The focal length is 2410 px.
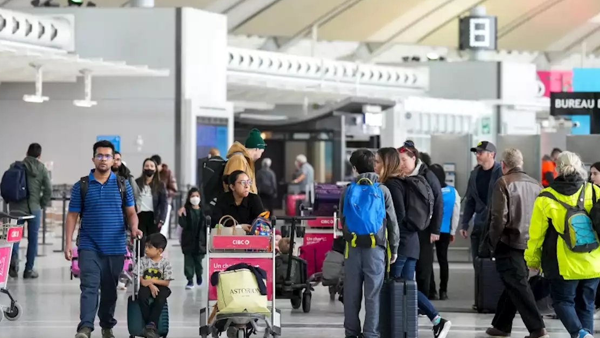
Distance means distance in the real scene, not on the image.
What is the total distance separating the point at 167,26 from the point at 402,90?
87.6 ft

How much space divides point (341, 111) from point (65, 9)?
300 inches

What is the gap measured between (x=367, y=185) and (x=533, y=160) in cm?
1754

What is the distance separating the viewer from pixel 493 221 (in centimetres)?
1756

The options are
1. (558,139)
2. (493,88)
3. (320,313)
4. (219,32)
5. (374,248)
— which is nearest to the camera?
(374,248)

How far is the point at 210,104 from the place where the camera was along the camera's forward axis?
4719 centimetres

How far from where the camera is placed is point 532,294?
57.9ft

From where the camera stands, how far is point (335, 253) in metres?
20.5

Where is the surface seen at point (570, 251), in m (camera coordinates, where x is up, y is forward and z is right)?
(-0.53, 15.59, 1.75)

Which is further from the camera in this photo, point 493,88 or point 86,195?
point 493,88

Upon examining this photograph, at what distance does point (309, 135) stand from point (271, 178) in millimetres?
2323

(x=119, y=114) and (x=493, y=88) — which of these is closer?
(x=119, y=114)

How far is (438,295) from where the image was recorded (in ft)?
78.5

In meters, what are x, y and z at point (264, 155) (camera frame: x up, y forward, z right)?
(0.32, 57.06, -0.83)

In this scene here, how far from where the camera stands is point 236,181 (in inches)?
719

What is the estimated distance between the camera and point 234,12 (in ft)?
236

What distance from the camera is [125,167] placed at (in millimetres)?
22470

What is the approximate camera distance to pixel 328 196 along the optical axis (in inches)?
920

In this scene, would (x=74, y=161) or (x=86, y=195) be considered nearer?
(x=86, y=195)

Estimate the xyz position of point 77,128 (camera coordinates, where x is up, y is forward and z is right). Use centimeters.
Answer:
(78, 4594, -424)

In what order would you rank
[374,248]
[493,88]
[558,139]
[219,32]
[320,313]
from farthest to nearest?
[493,88] → [219,32] → [558,139] → [320,313] → [374,248]

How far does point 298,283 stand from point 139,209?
4062 mm

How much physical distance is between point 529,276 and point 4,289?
471cm
